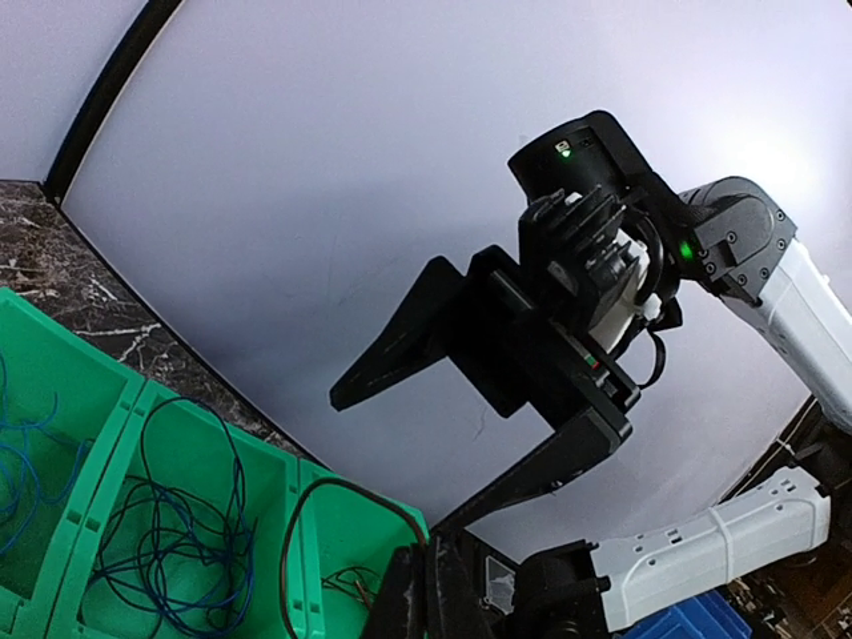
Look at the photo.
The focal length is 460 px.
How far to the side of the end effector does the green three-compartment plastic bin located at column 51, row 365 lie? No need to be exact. 0.24 meters to the left
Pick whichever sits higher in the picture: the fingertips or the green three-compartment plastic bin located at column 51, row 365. the green three-compartment plastic bin located at column 51, row 365
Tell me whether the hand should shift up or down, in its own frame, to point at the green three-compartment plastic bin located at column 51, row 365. down
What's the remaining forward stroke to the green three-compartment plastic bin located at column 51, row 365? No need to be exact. 0.13 meters
